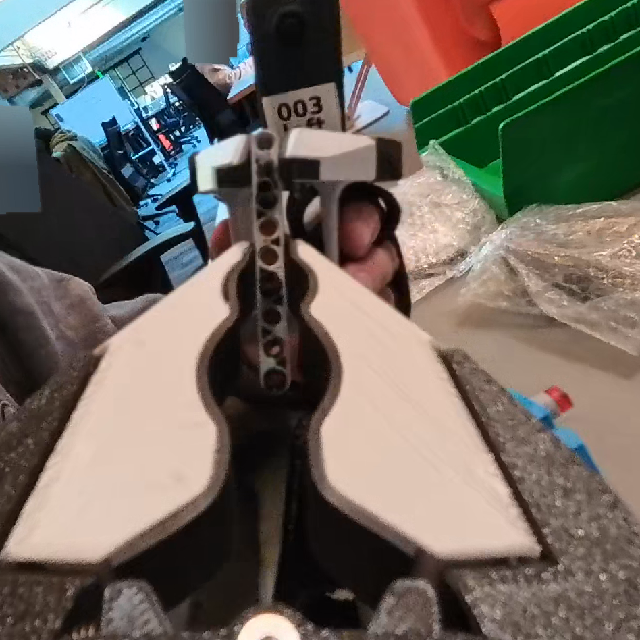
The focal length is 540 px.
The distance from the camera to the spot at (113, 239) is 53.1 inches.
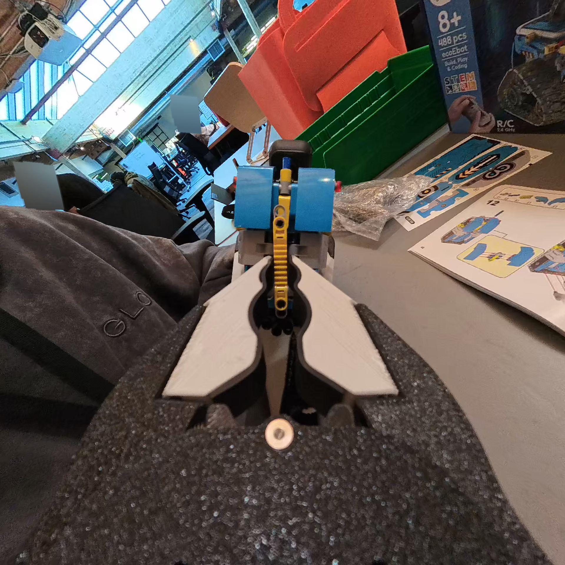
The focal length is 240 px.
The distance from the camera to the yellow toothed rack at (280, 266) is 5.5 inches.
